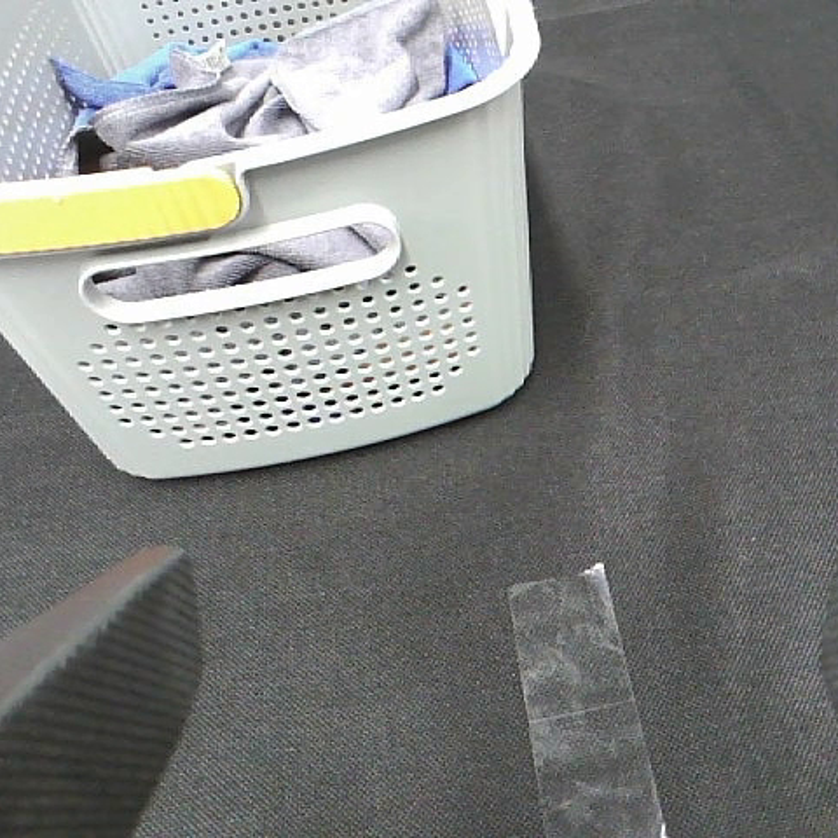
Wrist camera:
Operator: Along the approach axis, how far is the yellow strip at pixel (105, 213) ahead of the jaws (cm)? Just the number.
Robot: 19.7
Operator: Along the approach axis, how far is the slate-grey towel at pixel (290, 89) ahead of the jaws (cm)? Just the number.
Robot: 40.6
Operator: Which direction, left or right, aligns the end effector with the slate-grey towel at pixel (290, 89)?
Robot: left
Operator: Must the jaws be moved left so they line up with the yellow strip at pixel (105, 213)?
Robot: Yes
